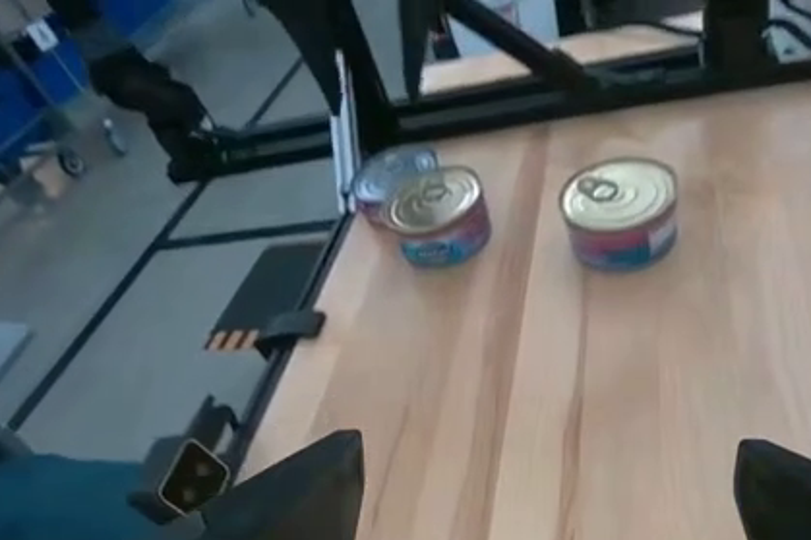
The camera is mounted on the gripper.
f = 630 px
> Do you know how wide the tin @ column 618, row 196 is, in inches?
3.0 in.
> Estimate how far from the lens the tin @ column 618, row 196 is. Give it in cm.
44.7 cm.
